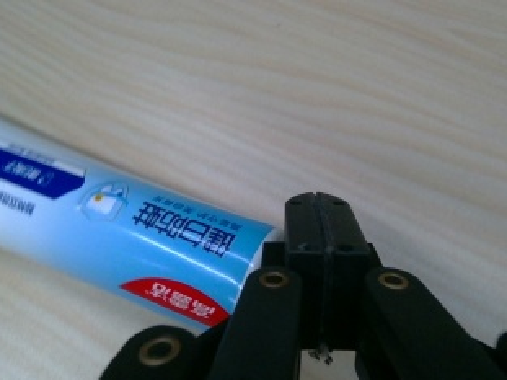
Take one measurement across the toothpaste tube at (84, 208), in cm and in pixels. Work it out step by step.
Physical span ≈ 4.1 cm
Edge pixels: (59, 269), (103, 163)
Span in the image = √((103 - 59)² + (269 - 163)²) = 115 px
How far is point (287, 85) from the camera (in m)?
0.166
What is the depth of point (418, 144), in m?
0.149
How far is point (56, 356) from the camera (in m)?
0.122
